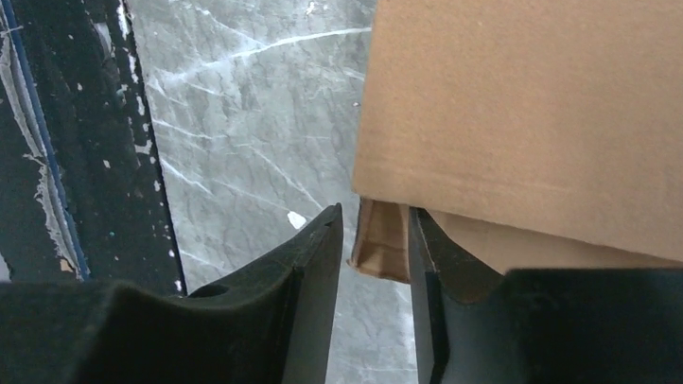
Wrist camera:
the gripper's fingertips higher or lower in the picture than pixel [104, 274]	higher
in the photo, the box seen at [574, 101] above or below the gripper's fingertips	above
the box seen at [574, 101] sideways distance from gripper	right by 5.7 cm
